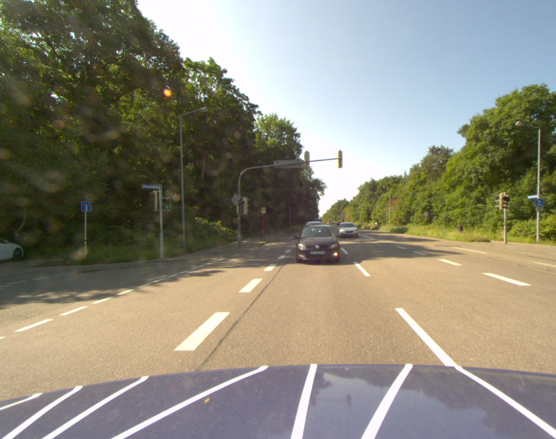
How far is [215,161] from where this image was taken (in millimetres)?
32518

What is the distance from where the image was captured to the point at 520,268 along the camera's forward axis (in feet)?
27.3

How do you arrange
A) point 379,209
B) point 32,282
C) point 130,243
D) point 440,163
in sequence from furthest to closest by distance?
point 379,209, point 440,163, point 130,243, point 32,282

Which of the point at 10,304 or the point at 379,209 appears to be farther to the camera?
the point at 379,209

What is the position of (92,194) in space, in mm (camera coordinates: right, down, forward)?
(-11008, -1486, 18725)

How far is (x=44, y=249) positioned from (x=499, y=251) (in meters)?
24.9

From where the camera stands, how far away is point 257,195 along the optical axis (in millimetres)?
33515

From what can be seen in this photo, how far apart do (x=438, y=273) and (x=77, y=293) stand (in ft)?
32.4

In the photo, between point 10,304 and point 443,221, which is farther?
point 443,221

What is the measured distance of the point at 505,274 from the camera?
7.39m

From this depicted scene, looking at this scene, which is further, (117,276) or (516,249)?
(516,249)

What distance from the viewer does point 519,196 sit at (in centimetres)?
2302

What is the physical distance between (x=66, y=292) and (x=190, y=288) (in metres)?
3.19

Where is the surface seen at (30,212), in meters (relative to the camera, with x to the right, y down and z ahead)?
(-13.81, -0.39, 18.04)

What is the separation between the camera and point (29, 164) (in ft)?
51.5

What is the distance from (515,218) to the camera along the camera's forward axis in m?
21.8

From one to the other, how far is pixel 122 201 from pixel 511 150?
3537cm

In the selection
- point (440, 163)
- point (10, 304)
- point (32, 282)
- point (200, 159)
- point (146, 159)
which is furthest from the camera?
point (440, 163)

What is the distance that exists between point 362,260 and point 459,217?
1068 inches

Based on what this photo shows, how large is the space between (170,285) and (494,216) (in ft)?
95.2

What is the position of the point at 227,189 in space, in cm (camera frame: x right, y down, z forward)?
(-501, -314, 3072)

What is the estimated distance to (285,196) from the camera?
46.6 meters

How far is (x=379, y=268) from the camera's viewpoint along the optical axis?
924 cm
